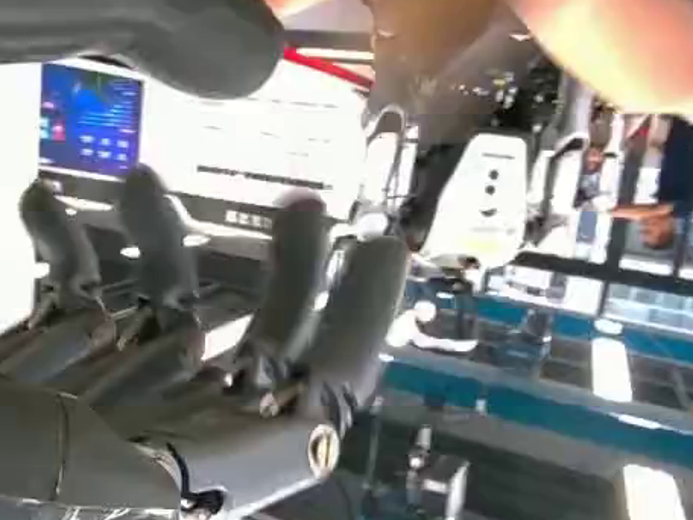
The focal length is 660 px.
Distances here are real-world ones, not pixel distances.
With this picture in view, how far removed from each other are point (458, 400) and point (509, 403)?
0.342 meters

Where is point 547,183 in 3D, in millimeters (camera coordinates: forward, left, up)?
(2053, -596, 230)

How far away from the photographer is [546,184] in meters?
2.054

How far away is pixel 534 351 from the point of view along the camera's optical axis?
4400 millimetres

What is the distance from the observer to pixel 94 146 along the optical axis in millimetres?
7542

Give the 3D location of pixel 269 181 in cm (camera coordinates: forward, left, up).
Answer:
(716.1, 85.4, 85.6)

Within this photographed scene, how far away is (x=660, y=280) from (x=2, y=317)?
6.153 meters

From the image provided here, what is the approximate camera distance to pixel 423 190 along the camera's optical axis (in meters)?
1.922

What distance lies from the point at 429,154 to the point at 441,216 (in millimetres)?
190

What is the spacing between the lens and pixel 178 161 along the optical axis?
7.233 m

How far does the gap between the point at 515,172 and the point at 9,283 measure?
3088 mm

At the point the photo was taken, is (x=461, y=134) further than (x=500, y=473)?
No

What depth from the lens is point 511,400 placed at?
14.468ft

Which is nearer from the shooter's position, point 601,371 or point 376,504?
point 376,504

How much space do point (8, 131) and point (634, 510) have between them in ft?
11.832

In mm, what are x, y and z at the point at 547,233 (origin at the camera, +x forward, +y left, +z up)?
(2068, -600, 80)

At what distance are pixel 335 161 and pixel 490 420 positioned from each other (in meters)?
3.531

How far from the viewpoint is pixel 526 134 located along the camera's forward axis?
1902 mm

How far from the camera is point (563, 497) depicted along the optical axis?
3751mm

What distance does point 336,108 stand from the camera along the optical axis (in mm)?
6993
